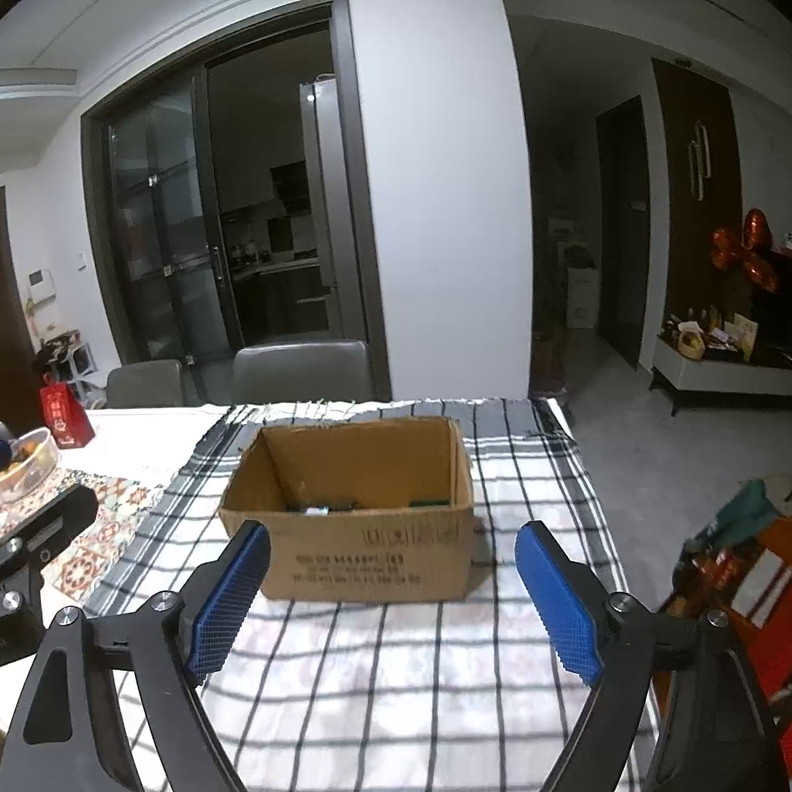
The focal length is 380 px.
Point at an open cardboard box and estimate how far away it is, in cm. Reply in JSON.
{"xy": [357, 549], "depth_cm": 32.2}
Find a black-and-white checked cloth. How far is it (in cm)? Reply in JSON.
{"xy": [388, 671], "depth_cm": 30.8}
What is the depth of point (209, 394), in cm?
192.7
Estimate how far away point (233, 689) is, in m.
0.285
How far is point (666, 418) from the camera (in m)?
1.811
